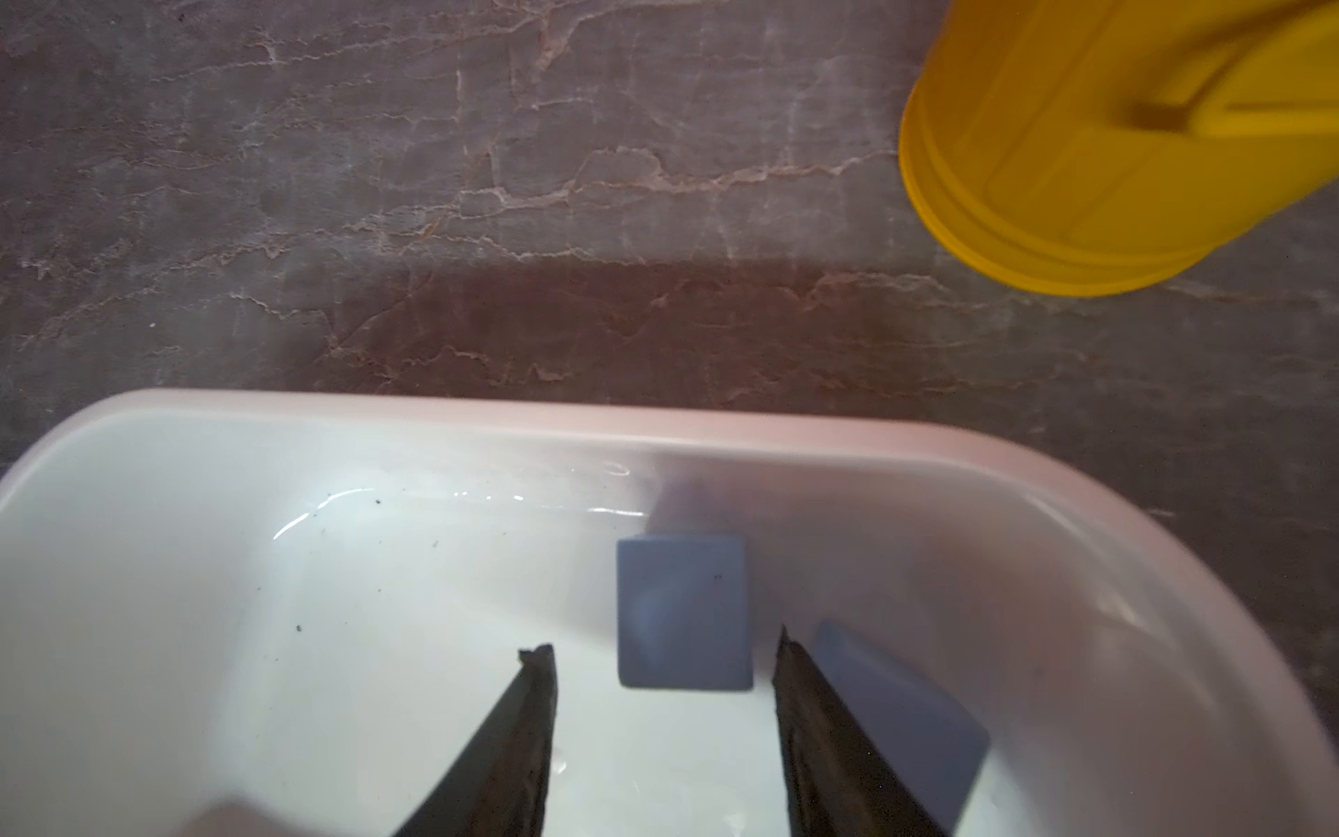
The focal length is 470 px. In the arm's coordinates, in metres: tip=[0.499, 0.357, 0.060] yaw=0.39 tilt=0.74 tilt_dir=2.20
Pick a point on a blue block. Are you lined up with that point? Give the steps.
Blue block: pixel (681, 573)
Where the gripper would land if lowered straight down: (670, 669)
Error right in the image: about 0.003 m
Error up in the image: about 0.018 m
Image right, in the arm's axes = (cos(yaw), sin(yaw)) = (cos(0.39), sin(0.39)) = (0.925, 0.380)
Image up, in the arm's axes = (-sin(yaw), cos(yaw)) = (-0.380, 0.925)
Move = error right * image right + error up * image up = 0.003 * (0.925, 0.380) + 0.018 * (-0.380, 0.925) = (-0.004, 0.018) m
Target = tip + move = (0.499, 0.357) + (-0.004, 0.018) = (0.495, 0.375) m
Distance to move = sqrt((-0.004)^2 + 0.018^2) = 0.018 m
Lined up (within 0.02 m)? 0.018 < 0.02, so yes
